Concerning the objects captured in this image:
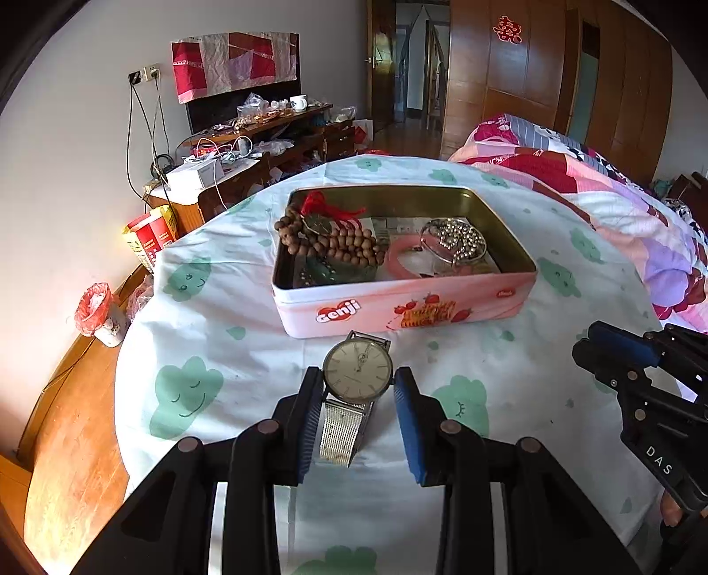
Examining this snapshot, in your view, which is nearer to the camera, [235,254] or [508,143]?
[235,254]

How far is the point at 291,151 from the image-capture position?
1.266 m

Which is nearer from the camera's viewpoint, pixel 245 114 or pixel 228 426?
pixel 228 426

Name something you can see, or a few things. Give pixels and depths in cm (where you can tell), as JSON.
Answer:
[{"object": "pink tin", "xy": [397, 305], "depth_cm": 17.7}, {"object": "silver bead bracelet", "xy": [455, 241]}, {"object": "pink bangle", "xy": [402, 260]}, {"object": "cluttered desk", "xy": [247, 141], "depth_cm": 96.8}, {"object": "silver wristwatch", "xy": [358, 371], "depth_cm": 12.2}]

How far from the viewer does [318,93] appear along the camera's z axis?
5.659 feet

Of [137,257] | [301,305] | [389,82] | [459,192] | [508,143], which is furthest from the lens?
[389,82]

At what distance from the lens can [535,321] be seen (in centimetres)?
19.8

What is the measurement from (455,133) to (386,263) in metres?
3.050

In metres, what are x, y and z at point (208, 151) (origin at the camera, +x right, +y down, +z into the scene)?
(-0.717, -0.737, 1.017)

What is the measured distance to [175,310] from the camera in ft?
0.608

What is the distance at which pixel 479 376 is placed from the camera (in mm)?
169

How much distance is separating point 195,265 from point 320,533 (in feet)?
0.795

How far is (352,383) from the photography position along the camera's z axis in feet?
0.389

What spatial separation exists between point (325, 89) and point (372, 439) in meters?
2.518

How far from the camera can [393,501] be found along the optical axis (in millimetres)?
115

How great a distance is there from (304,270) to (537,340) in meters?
0.203

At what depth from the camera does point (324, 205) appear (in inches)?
8.39

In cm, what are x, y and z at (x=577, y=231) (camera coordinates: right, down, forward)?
(32.0, -10.7, 28.8)
